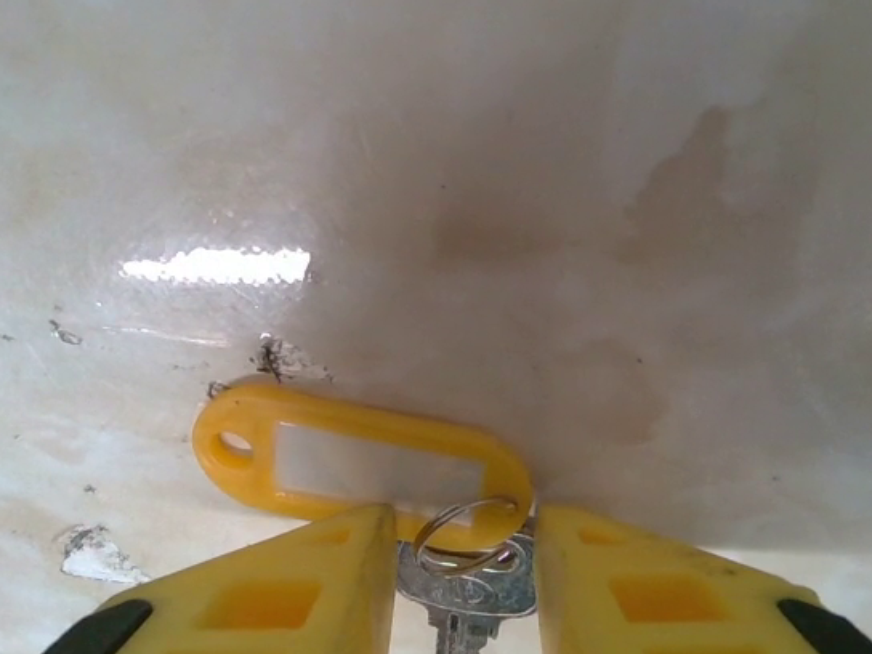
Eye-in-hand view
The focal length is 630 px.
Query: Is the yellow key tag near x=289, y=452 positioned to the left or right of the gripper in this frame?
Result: Left.
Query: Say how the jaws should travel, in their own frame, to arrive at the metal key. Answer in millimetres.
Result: Right by 0mm; down by 19mm; forward by 2mm.
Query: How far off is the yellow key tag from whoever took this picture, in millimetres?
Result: Approx. 91mm.
